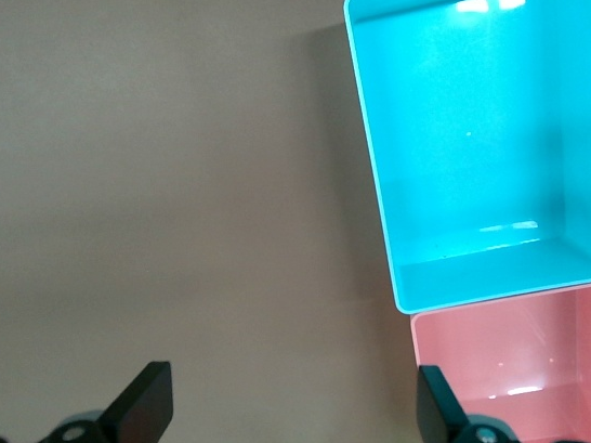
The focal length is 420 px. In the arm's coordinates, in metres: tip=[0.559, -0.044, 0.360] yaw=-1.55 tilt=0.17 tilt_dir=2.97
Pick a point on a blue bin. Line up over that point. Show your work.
Blue bin: at (490, 62)
Going straight down, the gripper lands at: (324, 186)
Gap right in the picture: about 0.189 m
Gap up in the picture: about 0.143 m
Picture right, in the arm's axes = (cos(yaw), sin(yaw)) = (cos(-1.55), sin(-1.55)) = (0.021, -1.000)
Picture up, in the arm's axes = (-sin(yaw), cos(yaw)) = (1.000, 0.021)
Move = gap right * picture right + gap up * picture up = 0.189 * (0.021, -1.000) + 0.143 * (1.000, 0.021) = (0.147, -0.186) m
Goal = tip + move = (0.559, -0.044) + (0.147, -0.186) = (0.706, -0.230) m
Length of the move = sqrt(0.147^2 + (-0.186)^2) = 0.237 m
Lined up already (within 0.02 m)? 0.237 >= 0.02, so no
